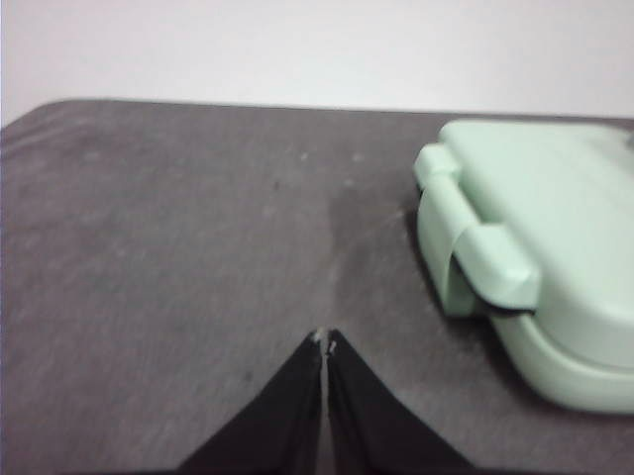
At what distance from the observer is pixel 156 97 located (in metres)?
0.685

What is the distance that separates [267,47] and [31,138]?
0.332 metres

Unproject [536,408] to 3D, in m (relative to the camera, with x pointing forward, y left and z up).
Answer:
(0.250, -0.117, -0.094)

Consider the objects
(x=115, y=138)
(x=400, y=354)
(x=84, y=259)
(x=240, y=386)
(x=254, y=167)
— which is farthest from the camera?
(x=115, y=138)

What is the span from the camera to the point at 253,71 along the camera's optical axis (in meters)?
0.672

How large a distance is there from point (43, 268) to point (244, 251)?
0.480 feet

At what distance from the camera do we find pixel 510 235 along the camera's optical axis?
0.247 meters

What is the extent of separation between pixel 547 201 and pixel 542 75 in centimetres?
52.7

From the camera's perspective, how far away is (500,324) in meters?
0.253

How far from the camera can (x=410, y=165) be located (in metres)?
0.521

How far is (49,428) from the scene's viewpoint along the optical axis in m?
0.228

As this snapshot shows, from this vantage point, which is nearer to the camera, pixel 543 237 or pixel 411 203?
pixel 543 237

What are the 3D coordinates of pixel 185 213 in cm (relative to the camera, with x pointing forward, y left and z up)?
(41.0, 12.6, 2.3)

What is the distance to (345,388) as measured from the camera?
3.52 inches

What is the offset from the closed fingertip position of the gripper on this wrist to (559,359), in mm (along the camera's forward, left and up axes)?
(87, -108, -27)

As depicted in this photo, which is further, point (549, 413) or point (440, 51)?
point (440, 51)

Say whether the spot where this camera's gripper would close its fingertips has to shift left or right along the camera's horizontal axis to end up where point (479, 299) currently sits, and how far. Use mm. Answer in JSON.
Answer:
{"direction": "right", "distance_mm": 81}

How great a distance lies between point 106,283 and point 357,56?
50.2cm

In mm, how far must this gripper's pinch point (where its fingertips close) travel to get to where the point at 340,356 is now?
21

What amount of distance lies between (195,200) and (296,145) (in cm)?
17.6

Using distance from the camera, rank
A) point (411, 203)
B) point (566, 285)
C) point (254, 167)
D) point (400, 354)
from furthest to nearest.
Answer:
point (254, 167), point (411, 203), point (400, 354), point (566, 285)

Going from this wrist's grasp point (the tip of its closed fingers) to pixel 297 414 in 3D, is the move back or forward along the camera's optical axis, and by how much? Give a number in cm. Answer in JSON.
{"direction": "back", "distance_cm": 4.2}

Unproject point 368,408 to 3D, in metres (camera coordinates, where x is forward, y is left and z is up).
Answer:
(0.082, -0.008, -0.031)

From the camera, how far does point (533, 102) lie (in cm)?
71.7

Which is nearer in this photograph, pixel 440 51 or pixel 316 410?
pixel 316 410

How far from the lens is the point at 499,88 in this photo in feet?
2.307

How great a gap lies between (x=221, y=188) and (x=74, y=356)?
22.7 cm
